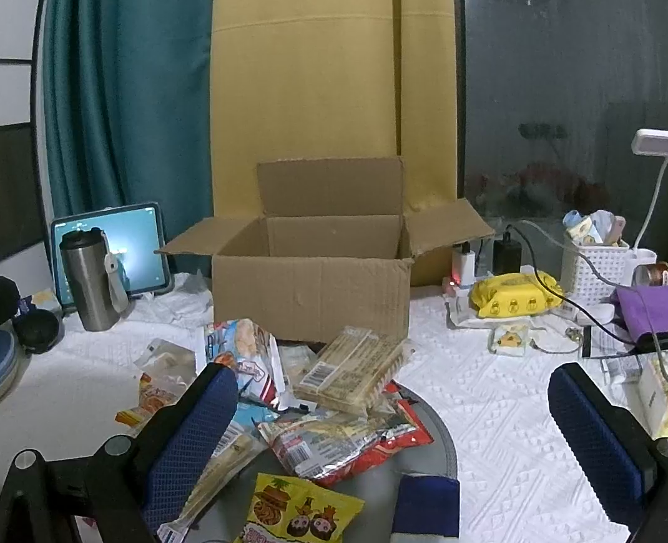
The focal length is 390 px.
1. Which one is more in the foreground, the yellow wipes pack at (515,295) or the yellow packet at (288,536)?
The yellow packet.
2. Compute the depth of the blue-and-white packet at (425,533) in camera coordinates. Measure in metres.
0.228 metres.
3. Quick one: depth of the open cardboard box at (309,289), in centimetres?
49.2 centimetres.
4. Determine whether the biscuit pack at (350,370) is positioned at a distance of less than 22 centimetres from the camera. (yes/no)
No.
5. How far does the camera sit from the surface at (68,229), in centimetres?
62.9 centimetres.
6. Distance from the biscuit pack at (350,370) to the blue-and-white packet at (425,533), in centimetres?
18.2 centimetres.
